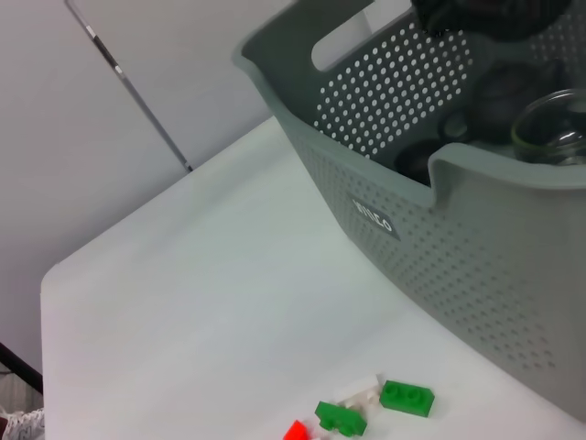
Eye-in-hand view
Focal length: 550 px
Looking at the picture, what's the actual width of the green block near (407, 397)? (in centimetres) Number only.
1.8
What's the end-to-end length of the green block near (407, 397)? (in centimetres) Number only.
3.3
